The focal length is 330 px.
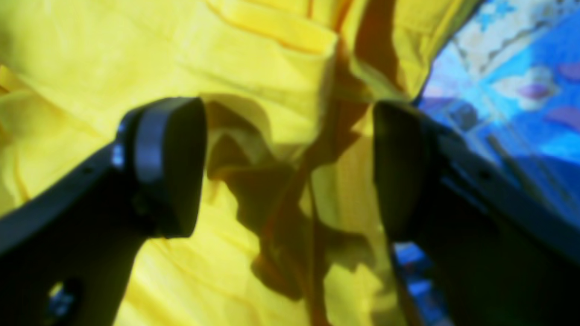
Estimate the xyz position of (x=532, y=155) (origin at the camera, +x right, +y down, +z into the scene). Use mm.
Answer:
(69, -2, 96)

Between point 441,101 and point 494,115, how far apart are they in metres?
0.015

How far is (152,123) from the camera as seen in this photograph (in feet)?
0.256

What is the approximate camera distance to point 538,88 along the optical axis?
92 mm

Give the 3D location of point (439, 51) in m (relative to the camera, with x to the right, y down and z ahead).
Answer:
(0.046, -0.034, 0.100)

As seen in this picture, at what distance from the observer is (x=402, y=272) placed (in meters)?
0.104

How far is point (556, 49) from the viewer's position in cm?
8.9

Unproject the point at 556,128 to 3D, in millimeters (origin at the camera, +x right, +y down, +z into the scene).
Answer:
(74, -10, 92)

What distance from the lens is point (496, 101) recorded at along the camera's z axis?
0.317 ft

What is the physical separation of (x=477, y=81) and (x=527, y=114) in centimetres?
1.6

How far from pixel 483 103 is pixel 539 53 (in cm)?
1.9

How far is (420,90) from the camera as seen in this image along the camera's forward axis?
103mm

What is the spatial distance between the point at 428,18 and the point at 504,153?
4.6cm

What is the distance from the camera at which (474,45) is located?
3.80 inches

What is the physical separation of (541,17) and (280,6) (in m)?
0.074

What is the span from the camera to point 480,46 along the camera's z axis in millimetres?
96

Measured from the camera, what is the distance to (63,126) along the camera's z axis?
0.487 ft

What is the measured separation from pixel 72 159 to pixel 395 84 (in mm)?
141
